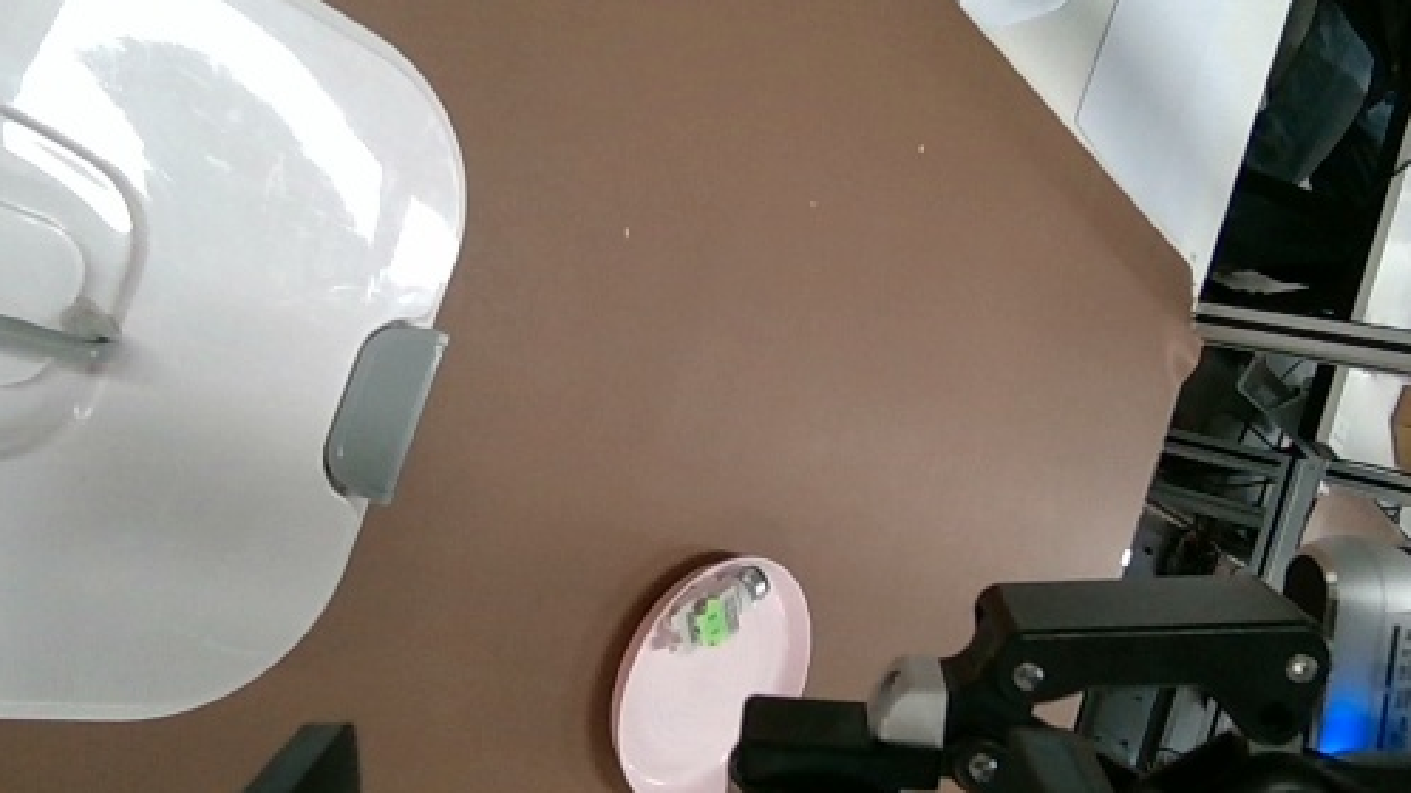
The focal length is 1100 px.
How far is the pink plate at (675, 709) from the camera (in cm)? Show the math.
Real span ≈ 17.5 cm
Edges: (630, 782), (786, 569)
Span in the image = sqrt((786 - 630)^2 + (782 - 569)^2) = 264 px
Depth = focal length * real span / span in the image = 1100 * 17.5 / 264 = 72.9 cm
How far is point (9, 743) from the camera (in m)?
0.457
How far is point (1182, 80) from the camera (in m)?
1.143
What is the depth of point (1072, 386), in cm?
107.8
